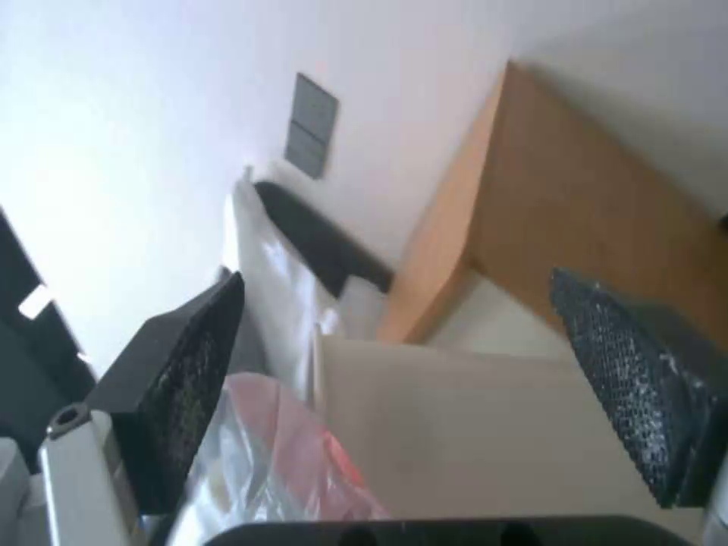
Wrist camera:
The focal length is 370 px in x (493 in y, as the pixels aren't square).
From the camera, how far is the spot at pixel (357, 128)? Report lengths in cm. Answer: 74.1cm
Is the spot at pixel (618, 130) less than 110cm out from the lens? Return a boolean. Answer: true
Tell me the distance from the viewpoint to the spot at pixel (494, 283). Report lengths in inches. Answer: 14.6in
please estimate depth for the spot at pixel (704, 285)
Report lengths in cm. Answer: 49.0cm
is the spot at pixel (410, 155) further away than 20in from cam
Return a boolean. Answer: true
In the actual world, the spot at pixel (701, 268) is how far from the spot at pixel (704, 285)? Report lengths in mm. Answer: 24mm
